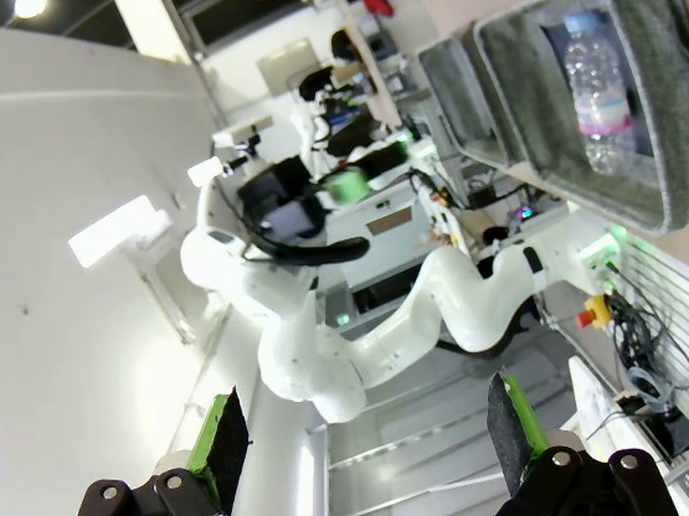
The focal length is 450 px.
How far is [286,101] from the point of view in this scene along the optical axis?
5.62m

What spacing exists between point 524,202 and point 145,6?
4935 mm

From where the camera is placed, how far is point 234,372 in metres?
3.01

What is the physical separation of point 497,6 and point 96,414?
203.2 centimetres

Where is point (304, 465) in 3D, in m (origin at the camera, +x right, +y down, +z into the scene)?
(-0.307, 1.581, 3.210)

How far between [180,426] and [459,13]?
7.407 feet

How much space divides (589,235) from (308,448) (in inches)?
121.60

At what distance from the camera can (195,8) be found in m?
5.02

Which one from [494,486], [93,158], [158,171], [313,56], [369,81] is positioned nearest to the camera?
[369,81]

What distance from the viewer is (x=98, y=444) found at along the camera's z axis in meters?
1.64

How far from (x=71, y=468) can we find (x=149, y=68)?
3.81 m

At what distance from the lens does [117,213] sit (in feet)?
8.22

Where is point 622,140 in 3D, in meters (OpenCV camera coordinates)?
(0.293, -0.127, 0.408)

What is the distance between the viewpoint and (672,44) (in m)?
0.25

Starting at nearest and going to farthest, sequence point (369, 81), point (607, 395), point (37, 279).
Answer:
point (607, 395), point (37, 279), point (369, 81)

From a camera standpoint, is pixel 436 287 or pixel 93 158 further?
pixel 93 158

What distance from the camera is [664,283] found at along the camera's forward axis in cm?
67.0

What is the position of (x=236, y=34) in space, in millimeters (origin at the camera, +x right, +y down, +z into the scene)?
(-1388, -2895, 5269)

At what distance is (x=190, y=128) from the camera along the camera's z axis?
4.47 metres

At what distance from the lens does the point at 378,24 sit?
5.05 m

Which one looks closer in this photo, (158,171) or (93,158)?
(93,158)

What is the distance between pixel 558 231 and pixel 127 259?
2365 mm

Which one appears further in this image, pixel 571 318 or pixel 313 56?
pixel 313 56
